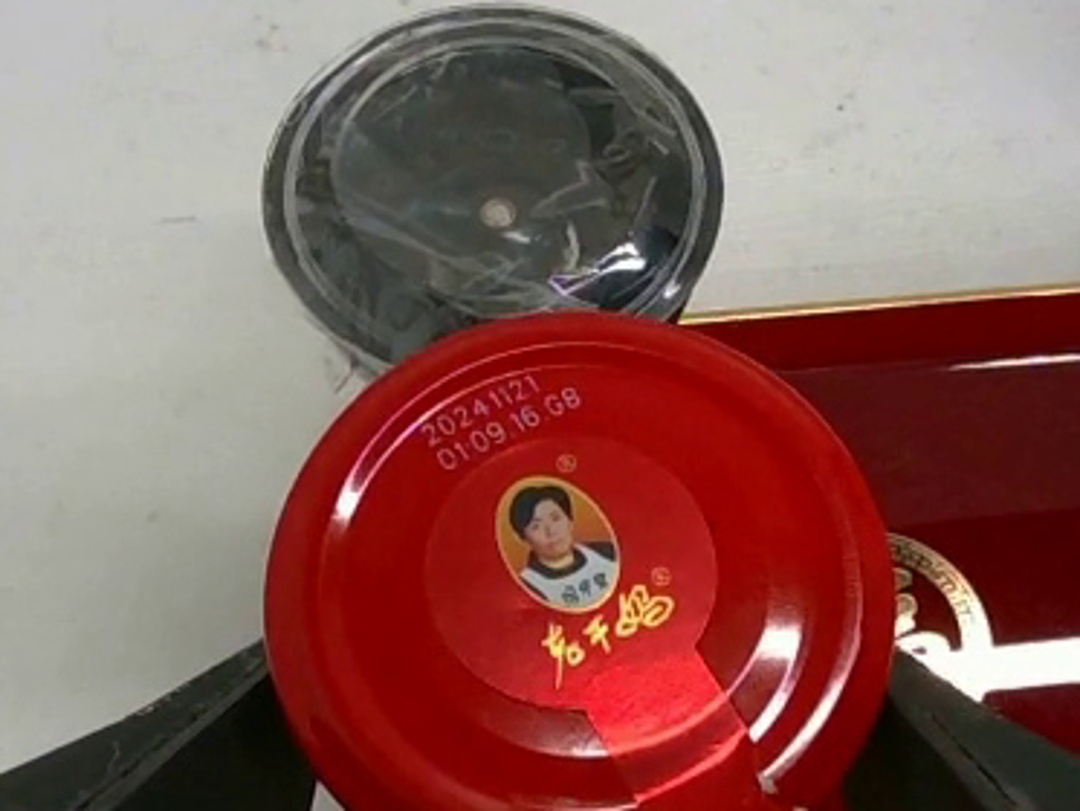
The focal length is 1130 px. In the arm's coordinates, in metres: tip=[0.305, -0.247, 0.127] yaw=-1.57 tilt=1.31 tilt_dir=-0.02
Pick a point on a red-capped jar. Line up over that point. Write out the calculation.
Red-capped jar: pixel (580, 572)
Spot straight below the gripper: (576, 657)
Error right in the picture ≈ -0.001 m
Error up in the picture ≈ -0.004 m
Picture right, in the arm's axes = (cos(yaw), sin(yaw)) = (cos(-1.57), sin(-1.57)) = (0.001, -1.000)
Picture up, in the arm's axes = (-sin(yaw), cos(yaw)) = (1.000, 0.001)
Move = error right × picture right + error up × picture up = -0.001 × (0.001, -1.000) + (-0.004) × (1.000, 0.001) = (-0.004, 0.001) m
Target = tip + move = (0.305, -0.247) + (-0.004, 0.001) = (0.301, -0.246) m
Length of the move = √((-0.004)² + 0.001²) = 0.004 m
Lined up already (within 0.02 m)? 0.004 < 0.02, so yes
